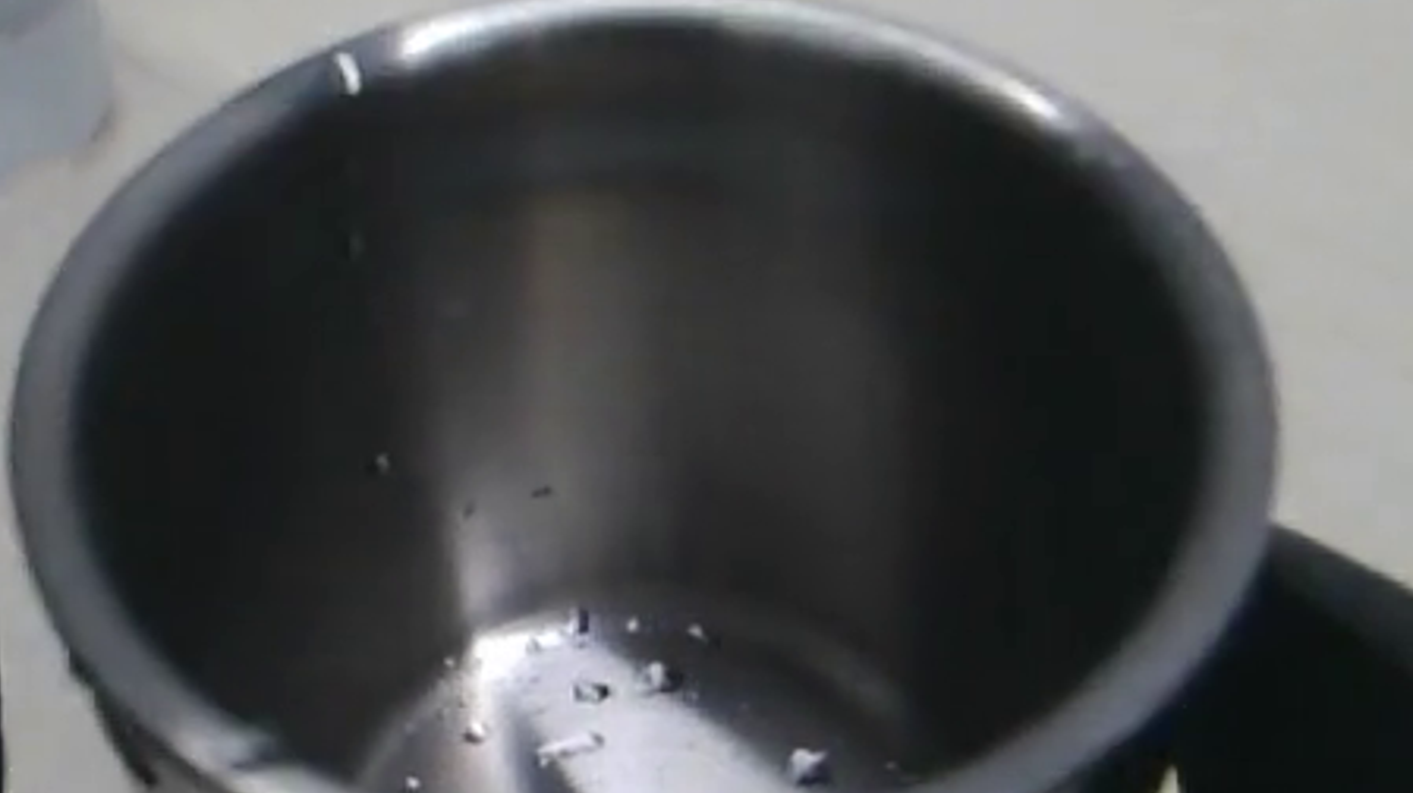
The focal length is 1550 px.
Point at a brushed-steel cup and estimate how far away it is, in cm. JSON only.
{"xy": [643, 464], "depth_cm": 14.5}
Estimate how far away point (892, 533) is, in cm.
13.5
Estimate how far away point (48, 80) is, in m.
0.228
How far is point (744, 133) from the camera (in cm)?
12.0
